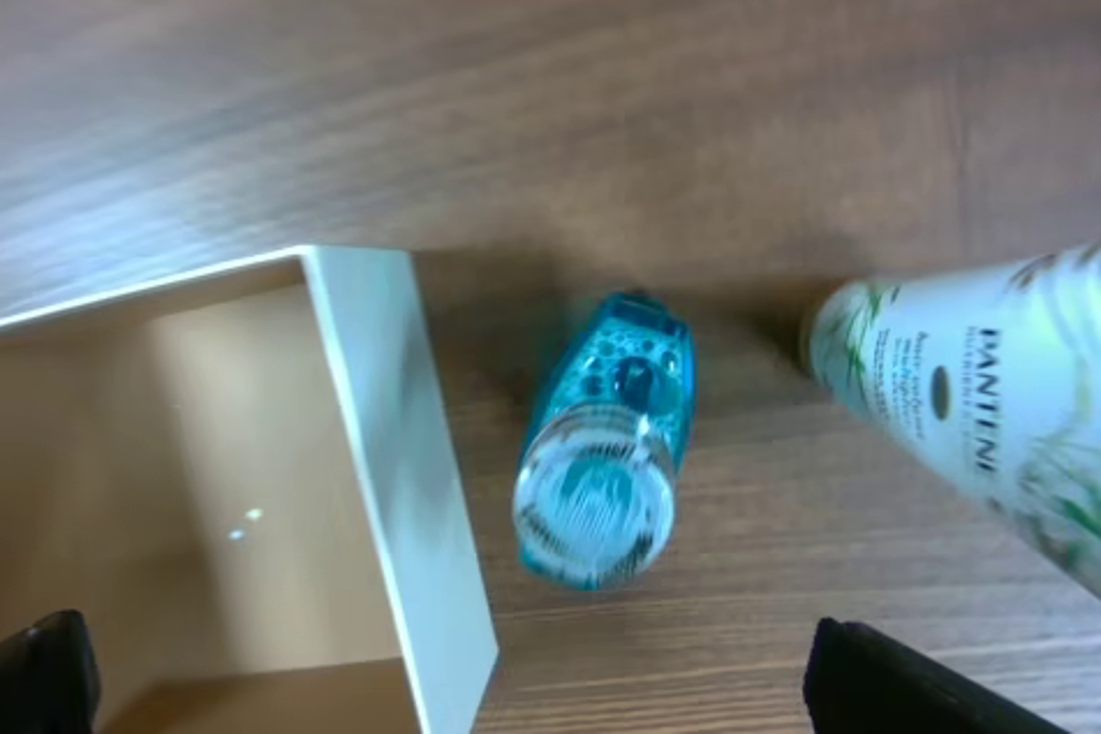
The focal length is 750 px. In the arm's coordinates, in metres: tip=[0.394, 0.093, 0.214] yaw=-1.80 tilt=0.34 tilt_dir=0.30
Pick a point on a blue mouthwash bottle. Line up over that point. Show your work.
Blue mouthwash bottle: at (593, 494)
Spot straight below the gripper: (569, 386)
Error right in the picture ≈ 0.015 m
Error up in the picture ≈ 0.016 m (measured parallel to the ground, though from here the point appears below the landing spot)
Picture right, in the arm's axes = (cos(yaw), sin(yaw)) = (cos(-1.80), sin(-1.80)) = (-0.227, -0.974)
Picture up, in the arm's axes = (-sin(yaw), cos(yaw)) = (0.974, -0.227)
Move = error right × picture right + error up × picture up = 0.015 × (-0.227, -0.974) + 0.016 × (0.974, -0.227) = (0.012, -0.018) m
Goal = tip + move = (0.394, 0.093) + (0.012, -0.018) = (0.406, 0.075) m
Length of the move = √(0.012² + (-0.018)²) = 0.022 m
Lined up before the move (within 0.02 m)? 0.022 ≥ 0.02, so no
